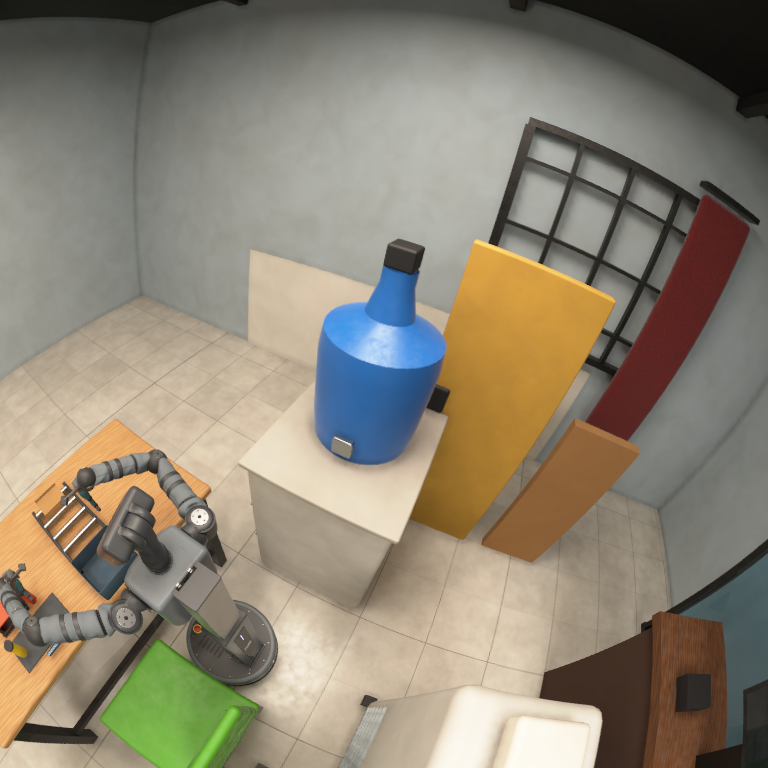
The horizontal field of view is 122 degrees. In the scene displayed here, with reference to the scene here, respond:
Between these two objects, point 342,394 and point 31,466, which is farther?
point 31,466

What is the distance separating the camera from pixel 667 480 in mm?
2561

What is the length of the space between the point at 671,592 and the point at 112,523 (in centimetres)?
361.7

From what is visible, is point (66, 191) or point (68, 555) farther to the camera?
point (66, 191)

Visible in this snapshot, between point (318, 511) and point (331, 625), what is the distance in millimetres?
939

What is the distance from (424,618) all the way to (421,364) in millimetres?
1567

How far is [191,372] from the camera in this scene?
2974mm

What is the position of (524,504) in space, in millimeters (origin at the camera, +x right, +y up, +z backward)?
(798, -684, -1866)

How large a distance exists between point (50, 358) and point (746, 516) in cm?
632.4

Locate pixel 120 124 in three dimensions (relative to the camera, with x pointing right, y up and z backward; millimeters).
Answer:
(-2755, 2713, -2351)

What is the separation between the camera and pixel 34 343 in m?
2.50

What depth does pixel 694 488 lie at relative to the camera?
2317mm

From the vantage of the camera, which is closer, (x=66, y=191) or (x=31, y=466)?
(x=31, y=466)

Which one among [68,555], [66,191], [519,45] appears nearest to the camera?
[68,555]

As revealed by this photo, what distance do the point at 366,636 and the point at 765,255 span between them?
140.93 inches

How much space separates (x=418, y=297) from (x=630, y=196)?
169.2cm

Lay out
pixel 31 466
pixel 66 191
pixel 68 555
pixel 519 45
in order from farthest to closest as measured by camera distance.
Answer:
pixel 66 191 → pixel 31 466 → pixel 519 45 → pixel 68 555

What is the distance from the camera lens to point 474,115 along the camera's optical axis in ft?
5.89

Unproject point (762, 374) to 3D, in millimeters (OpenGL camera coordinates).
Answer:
(3029, 76, -1742)

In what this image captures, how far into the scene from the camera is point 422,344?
116.4cm

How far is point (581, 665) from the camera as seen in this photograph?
4.190ft

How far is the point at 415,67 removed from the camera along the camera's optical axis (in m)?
1.72

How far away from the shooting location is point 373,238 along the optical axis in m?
2.51
